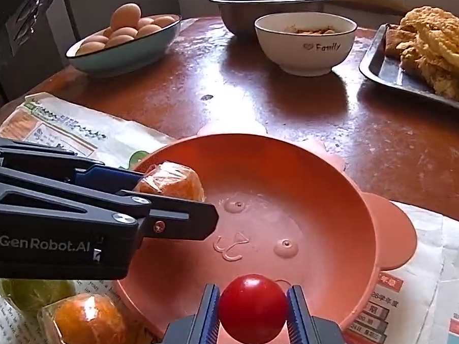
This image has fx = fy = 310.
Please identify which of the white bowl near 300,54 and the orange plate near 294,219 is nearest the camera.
the orange plate
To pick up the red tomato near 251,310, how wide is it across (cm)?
2.5 centimetres
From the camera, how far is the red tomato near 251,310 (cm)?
10.5 centimetres
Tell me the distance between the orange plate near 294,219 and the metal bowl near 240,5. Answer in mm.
329 millimetres
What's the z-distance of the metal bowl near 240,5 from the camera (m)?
0.345 metres
